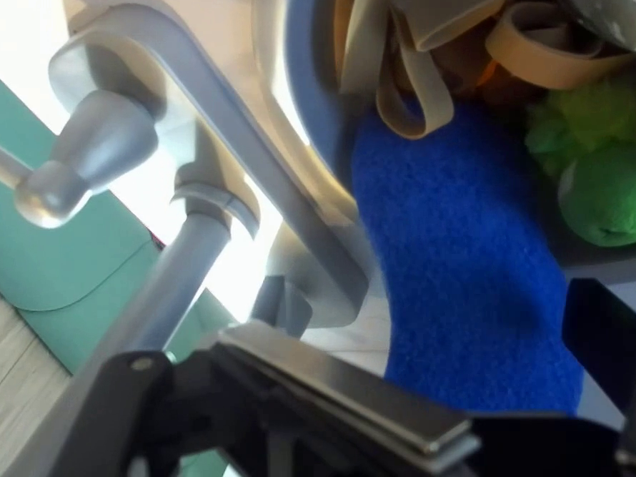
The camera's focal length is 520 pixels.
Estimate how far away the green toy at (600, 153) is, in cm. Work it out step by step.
Real span: about 5.1 cm
Opposite edges: (586, 86), (620, 245)
Span in the image = sqrt((620 - 586)^2 + (245 - 86)^2) = 163 px
Depth = focal length * real span / span in the image = 520 * 5.1 / 163 = 16.3 cm
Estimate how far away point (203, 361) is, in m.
0.116
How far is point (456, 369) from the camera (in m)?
0.156
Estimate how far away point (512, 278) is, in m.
0.165
